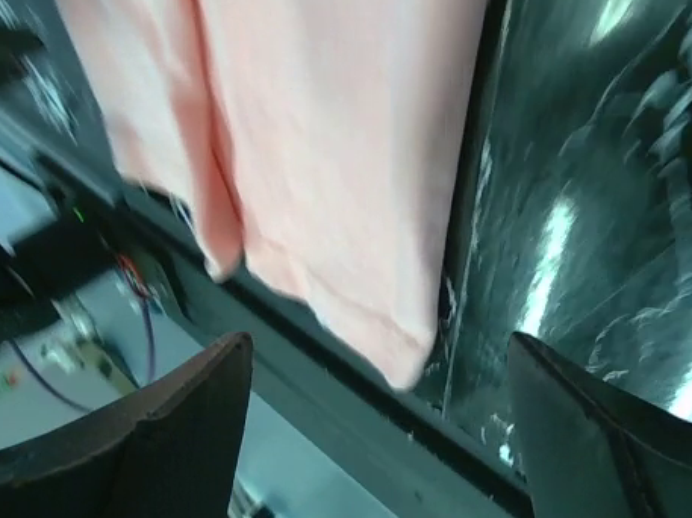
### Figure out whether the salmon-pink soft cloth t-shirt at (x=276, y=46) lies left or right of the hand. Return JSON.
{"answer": "left"}

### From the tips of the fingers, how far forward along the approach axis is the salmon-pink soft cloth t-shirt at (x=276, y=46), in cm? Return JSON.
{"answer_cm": 9.7}

